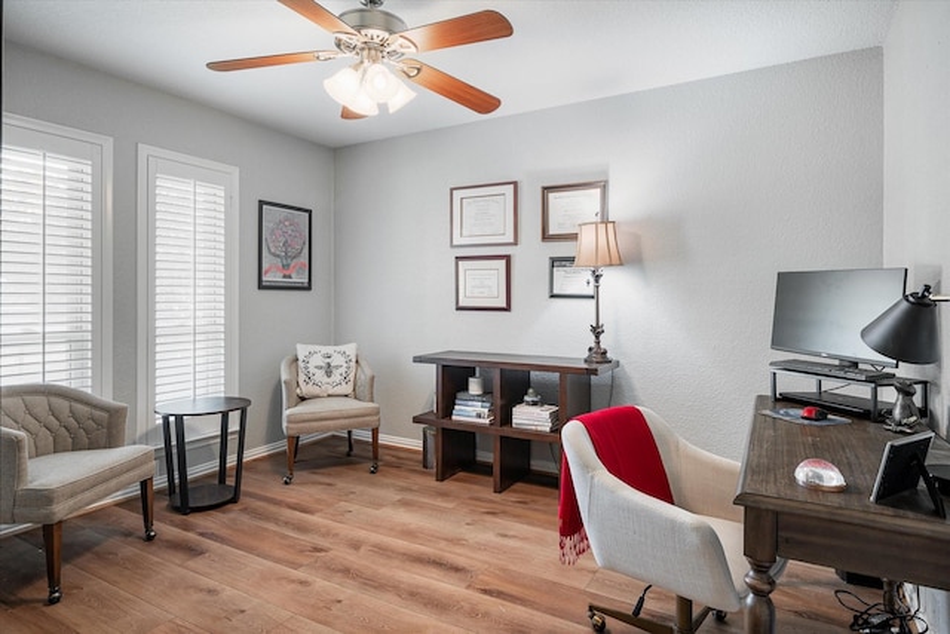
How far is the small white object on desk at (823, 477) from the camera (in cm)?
146.7
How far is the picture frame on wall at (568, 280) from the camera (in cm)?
386.1
